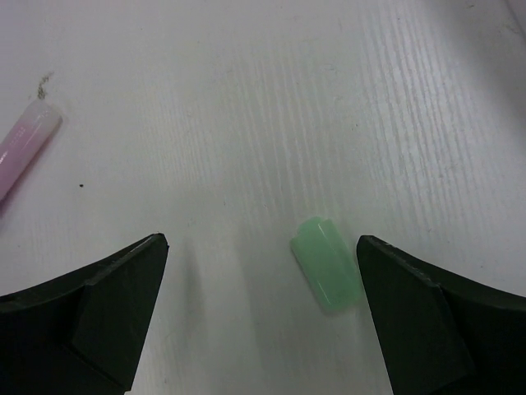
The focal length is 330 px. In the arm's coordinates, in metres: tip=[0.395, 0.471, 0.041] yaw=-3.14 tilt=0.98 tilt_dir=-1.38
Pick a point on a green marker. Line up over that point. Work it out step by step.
Green marker: at (320, 250)
Where the gripper would land: (275, 239)
Gap right in the image ~ 0.025 m
Gap up in the image ~ -0.006 m
Image right, in the arm's axes = (cos(yaw), sin(yaw)) = (cos(-3.14), sin(-3.14)) = (-1.000, -0.002)
Image up, in the arm's axes = (-sin(yaw), cos(yaw)) = (0.002, -1.000)
Move = gap right * image right + gap up * image up = 0.025 * (-1.000, -0.002) + (-0.006) * (0.002, -1.000) = (-0.025, 0.006) m
Target = tip + move = (0.395, 0.471) + (-0.025, 0.006) = (0.370, 0.477) m
Distance to move = sqrt((-0.025)**2 + 0.006**2) = 0.026 m
Lined up before the move (within 0.02 m)? 0.026 >= 0.02, so no
